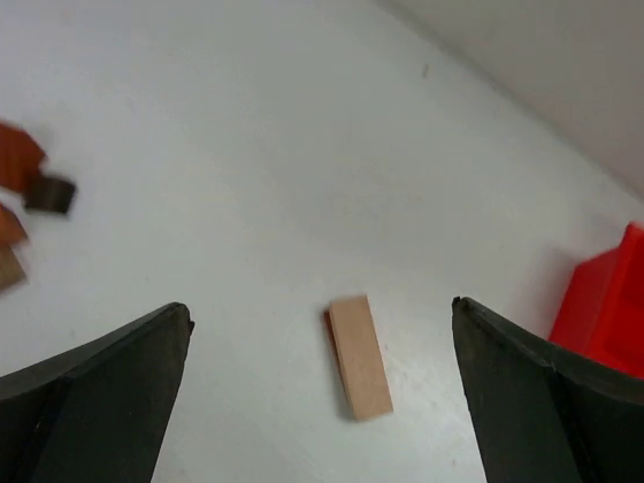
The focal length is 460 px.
Question: Tell me the distance from the viewpoint to the red plastic bin located at (x=638, y=305).
(1) 57.3cm
(2) 39.4cm
(3) 121.4cm
(4) 83.4cm
Answer: (2) 39.4cm

Question: Tell me the distance from the viewpoint to the long tan block located at (x=360, y=357).
(1) 15.4cm
(2) 22.5cm
(3) 33.0cm
Answer: (3) 33.0cm

Question: Tell me the distance from the viewpoint to the spot at (x=473, y=381).
(1) 12.5cm
(2) 8.3cm
Answer: (1) 12.5cm

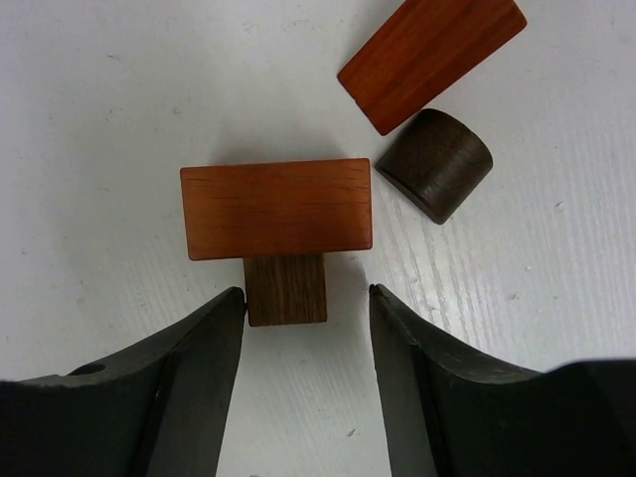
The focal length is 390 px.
Question: Tell me the distance from the viewpoint to the reddish wedge located at (x=433, y=60).
(1) 8.4cm
(2) 12.1cm
Answer: (2) 12.1cm

Question: Tell me the distance from the viewpoint to the spot at (x=285, y=83).
(1) 14.3cm
(2) 28.5cm
Answer: (1) 14.3cm

Question: Tell me the distance from the viewpoint to the reddish-brown rectangular block located at (x=275, y=209).
(1) 21.1cm
(2) 12.1cm
Answer: (2) 12.1cm

